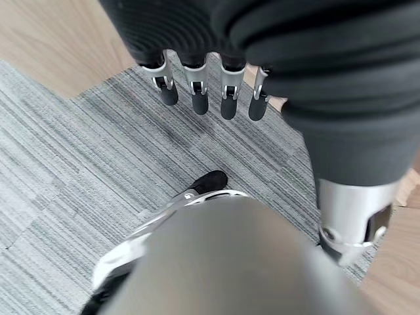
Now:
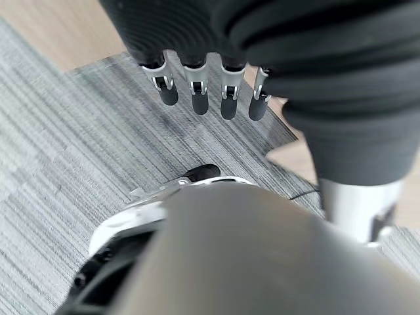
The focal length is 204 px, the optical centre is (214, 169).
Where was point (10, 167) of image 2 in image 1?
[30, 195]
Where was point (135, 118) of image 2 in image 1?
[140, 135]
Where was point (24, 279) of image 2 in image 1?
[54, 300]
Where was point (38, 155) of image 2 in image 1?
[53, 181]
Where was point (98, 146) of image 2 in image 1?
[108, 167]
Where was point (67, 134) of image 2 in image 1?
[78, 158]
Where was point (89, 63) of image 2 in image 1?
[91, 87]
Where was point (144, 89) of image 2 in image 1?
[146, 105]
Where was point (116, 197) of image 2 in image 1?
[130, 214]
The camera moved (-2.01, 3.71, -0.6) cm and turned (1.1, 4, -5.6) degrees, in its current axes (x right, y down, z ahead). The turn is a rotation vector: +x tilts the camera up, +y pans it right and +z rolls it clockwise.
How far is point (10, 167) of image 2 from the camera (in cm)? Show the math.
Same point in image 1: (30, 195)
Lens distortion: small
With the camera's turn undone = (30, 195) rotated by (-1.1, -4, 5.6) degrees = (0, 181)
Parallax in y = 181 - 167 = 14 px
Pixels from centre = 181 - 169 = 12 px
Depth = (focal length * move down - pixels from centre * move ahead) / parallax = (204 * 3.71 - 12 * (-0.6)) / 14 = (756.84 - (-7.2)) / 14 = 764.04 / 14 = 54.6 cm
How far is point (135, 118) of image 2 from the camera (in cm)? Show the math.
Same point in image 1: (140, 135)
Lens distortion: small
With the camera's turn undone = (140, 135) rotated by (-1.1, -4, 5.6) degrees = (127, 130)
Parallax in y = 130 - 118 = 12 px
Pixels from centre = 130 - 169 = -39 px
Depth = (focal length * move down - pixels from centre * move ahead) / parallax = (204 * 3.71 - (-39) * (-0.6)) / 12 = (756.84 - 23.4) / 12 = 733.44 / 12 = 61.1 cm
